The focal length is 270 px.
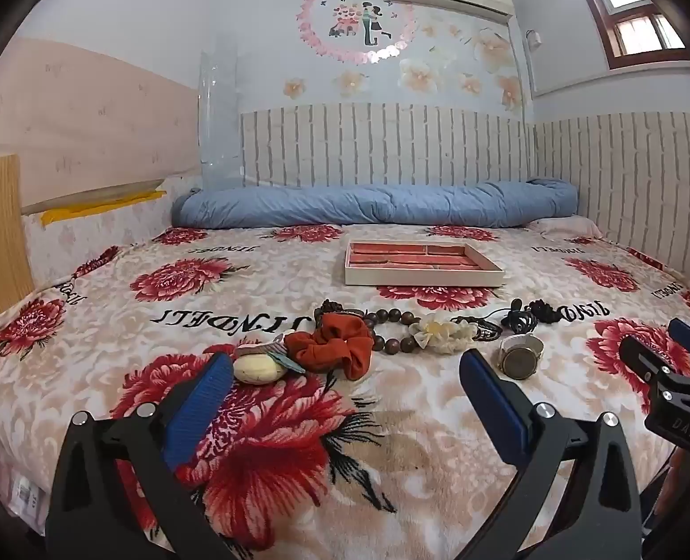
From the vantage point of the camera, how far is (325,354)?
0.273 metres

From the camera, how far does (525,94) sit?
1.182 m

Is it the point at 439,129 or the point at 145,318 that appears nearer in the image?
the point at 145,318

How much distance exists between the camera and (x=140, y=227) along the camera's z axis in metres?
0.874

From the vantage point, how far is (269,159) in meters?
1.417

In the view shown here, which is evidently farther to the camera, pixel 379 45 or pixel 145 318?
pixel 379 45

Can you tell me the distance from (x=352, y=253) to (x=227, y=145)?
1.192 m

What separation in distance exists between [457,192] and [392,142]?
50.1cm

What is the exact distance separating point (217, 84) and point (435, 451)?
1855 mm

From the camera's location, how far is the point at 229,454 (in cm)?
17.3

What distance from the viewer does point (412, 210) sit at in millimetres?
1082

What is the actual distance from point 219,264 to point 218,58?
4.795ft

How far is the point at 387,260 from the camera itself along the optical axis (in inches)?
26.18

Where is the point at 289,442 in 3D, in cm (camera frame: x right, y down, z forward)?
(-4.5, 13.2, 19.2)

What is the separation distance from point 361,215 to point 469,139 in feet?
2.976

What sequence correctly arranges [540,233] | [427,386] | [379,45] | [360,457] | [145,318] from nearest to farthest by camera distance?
[360,457] → [427,386] → [145,318] → [540,233] → [379,45]

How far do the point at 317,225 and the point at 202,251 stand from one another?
0.465 meters

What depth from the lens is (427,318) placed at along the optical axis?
0.357 m

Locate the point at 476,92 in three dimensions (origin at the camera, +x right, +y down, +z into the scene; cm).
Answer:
(79.5, -112.0, 122.3)

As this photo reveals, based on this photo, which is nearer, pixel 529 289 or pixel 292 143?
pixel 529 289

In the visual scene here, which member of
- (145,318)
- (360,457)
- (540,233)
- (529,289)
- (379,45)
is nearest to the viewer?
(360,457)

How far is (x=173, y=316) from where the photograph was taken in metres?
0.400

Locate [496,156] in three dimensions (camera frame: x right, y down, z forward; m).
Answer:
(0.926, -0.751, 1.368)
